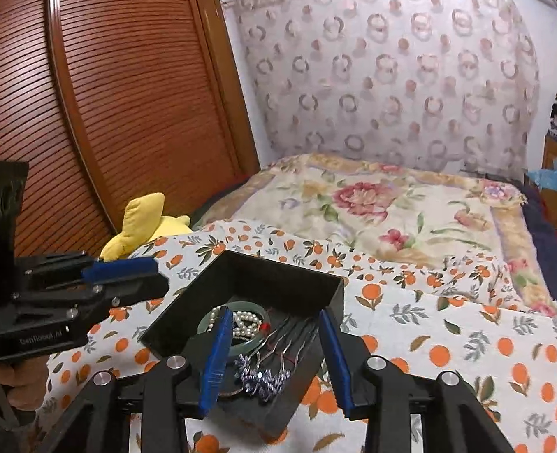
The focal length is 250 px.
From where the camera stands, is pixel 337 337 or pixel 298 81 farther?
pixel 298 81

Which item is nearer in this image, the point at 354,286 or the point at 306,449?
the point at 306,449

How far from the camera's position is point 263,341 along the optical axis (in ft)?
0.68

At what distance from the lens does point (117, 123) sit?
2.318ft

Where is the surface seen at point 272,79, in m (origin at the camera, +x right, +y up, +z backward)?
(-0.046, 1.239, -1.873)

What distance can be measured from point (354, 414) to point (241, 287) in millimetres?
214

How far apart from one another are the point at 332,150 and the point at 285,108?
0.53 m

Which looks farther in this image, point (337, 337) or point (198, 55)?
point (198, 55)

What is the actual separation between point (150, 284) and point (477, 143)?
2062 mm

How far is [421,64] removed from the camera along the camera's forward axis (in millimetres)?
1290

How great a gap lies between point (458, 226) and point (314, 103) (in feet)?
5.02

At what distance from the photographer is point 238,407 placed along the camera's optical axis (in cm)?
16.2

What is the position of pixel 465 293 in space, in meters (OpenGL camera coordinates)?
(0.390, -0.128, -0.407)

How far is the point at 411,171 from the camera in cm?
110.8

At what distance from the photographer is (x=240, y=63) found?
183.9 cm

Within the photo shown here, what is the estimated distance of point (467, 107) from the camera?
1.27 meters

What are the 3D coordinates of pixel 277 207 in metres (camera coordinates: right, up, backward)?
(-0.002, 0.075, -0.989)

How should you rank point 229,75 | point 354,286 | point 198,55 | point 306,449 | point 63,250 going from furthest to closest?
point 229,75, point 198,55, point 63,250, point 354,286, point 306,449

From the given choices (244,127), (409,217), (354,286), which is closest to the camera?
(354,286)

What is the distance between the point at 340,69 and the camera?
1.60 meters

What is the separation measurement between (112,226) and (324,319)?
3.004 feet

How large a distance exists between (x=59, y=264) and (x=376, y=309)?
282 millimetres

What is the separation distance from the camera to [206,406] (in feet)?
0.20
